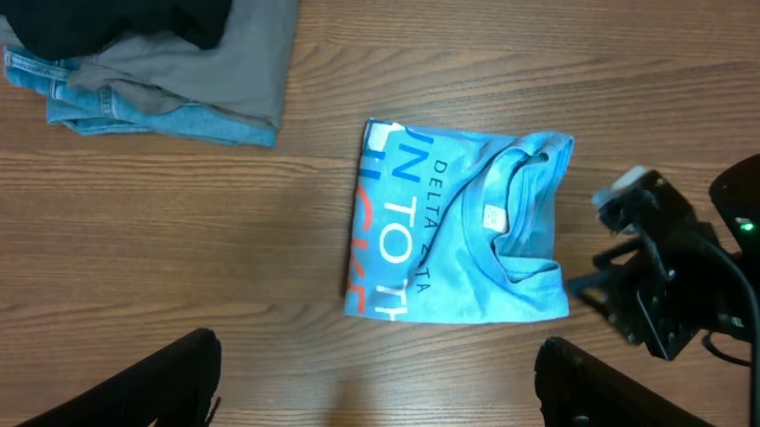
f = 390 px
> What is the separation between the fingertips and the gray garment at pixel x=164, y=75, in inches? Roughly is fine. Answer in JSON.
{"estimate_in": 14}
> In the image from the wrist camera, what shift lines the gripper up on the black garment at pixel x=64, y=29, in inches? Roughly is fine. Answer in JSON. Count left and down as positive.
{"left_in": 10, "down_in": -3}
